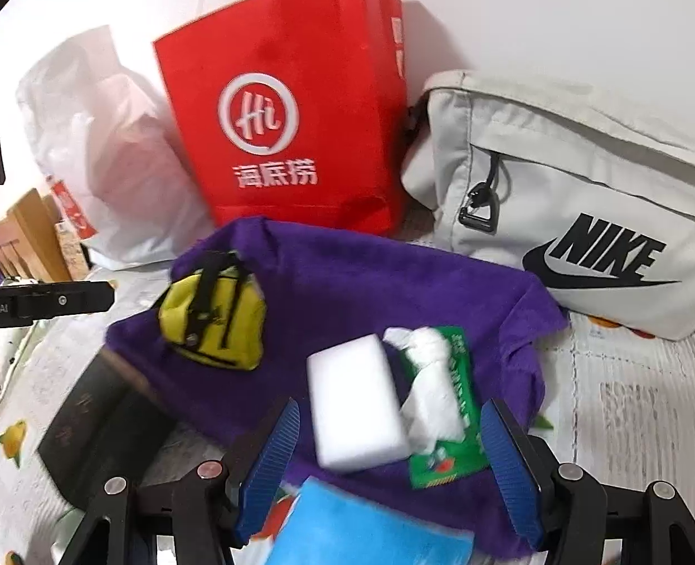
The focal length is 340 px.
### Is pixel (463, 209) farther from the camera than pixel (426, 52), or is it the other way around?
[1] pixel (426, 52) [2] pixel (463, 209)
[1] pixel (426, 52)

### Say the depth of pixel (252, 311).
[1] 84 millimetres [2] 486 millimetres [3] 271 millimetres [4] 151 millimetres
[3] 271 millimetres

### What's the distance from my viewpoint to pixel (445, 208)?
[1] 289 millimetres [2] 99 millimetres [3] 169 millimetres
[1] 289 millimetres

